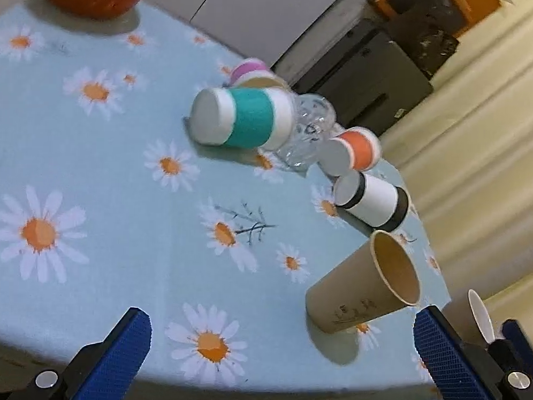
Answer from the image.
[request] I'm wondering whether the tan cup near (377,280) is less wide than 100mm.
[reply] yes
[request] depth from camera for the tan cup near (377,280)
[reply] It's 237mm away.
